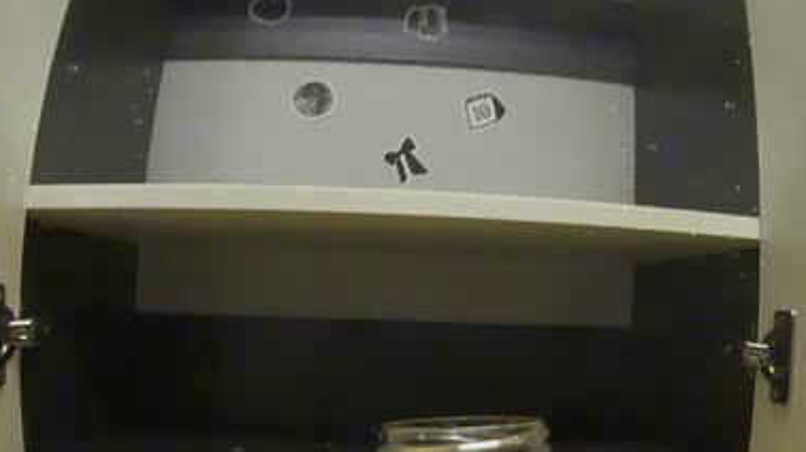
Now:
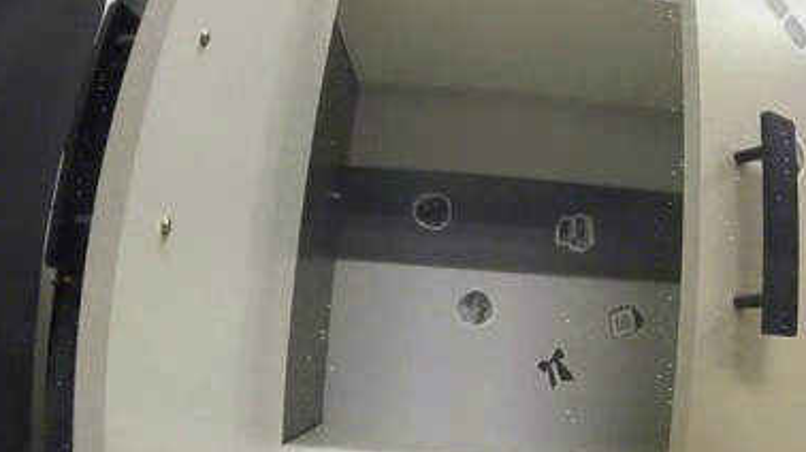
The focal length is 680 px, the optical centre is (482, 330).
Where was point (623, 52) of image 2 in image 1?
out of view
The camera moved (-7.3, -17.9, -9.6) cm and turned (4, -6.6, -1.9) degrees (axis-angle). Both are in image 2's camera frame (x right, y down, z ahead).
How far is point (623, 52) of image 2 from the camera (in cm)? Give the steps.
Match in image 1: out of view, so can't triangulate
Depth by eye ≈ 59.5 cm
